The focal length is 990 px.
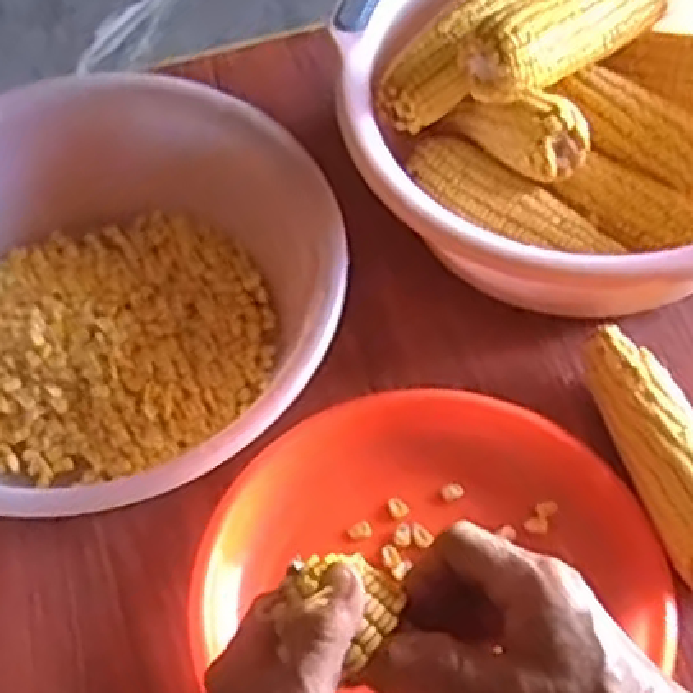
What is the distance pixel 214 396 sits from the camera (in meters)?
0.578

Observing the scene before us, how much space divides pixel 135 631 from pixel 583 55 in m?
0.403

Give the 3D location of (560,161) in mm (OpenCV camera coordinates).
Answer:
(122, -104, 581)

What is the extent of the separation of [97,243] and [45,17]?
926 mm

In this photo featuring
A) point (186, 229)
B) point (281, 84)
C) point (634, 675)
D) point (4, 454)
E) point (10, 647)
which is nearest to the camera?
point (634, 675)

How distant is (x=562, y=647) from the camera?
0.362 m

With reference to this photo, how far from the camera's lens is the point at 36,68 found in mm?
1388

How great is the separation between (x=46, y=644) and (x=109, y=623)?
35 mm

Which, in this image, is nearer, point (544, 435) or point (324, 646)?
point (324, 646)

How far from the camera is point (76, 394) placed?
1.876ft

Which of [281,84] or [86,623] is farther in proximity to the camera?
[281,84]

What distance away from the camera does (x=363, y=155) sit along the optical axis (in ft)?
1.823

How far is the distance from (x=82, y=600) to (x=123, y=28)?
1120 millimetres

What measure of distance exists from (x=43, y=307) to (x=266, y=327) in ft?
0.449

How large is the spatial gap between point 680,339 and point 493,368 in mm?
111

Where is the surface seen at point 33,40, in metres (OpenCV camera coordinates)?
(-0.439, -0.426, 1.418)

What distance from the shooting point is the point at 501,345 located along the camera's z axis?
60.0cm

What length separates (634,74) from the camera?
0.641m

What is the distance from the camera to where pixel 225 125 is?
0.588 m

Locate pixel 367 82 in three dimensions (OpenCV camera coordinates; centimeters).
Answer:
(1.1, -14.8, 57.8)

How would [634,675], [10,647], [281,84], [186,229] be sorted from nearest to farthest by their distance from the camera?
[634,675] → [10,647] → [186,229] → [281,84]

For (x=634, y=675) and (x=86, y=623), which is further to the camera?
(x=86, y=623)

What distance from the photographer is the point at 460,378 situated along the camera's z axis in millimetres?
587
